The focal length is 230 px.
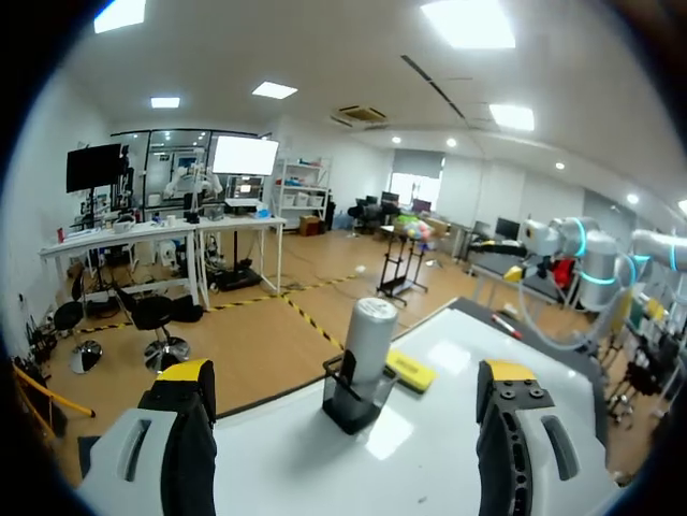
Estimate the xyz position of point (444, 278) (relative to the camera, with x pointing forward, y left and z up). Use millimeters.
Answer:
(3430, -1548, -208)

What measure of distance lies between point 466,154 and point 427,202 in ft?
5.013

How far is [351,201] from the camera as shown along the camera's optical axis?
556.6 cm

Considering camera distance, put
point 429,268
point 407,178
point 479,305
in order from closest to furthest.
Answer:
point 479,305, point 429,268, point 407,178

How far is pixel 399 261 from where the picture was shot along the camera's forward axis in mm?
2395

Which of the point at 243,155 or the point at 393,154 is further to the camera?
the point at 393,154

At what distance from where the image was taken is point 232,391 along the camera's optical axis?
40.27 inches

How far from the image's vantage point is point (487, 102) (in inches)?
76.19

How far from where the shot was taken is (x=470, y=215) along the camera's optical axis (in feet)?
14.799

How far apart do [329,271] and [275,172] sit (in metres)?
2.727

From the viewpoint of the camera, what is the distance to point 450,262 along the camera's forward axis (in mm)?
4450

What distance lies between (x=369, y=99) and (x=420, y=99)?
0.802m

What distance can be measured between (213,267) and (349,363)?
269.5 cm

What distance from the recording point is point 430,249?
496.6cm

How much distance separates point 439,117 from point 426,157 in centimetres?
192.9

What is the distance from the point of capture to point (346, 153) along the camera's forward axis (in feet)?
16.399

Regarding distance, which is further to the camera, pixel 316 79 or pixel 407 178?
pixel 407 178

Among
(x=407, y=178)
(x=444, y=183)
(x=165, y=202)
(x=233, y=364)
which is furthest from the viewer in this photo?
(x=407, y=178)

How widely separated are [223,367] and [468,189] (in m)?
5.327

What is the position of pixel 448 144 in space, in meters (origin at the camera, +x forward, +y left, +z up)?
(4.005, -2.113, 2.580)

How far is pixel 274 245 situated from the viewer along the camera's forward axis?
12.313 ft

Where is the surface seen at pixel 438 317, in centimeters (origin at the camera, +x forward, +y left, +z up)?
(63.0, -26.8, -15.4)

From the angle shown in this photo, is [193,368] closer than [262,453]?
Yes
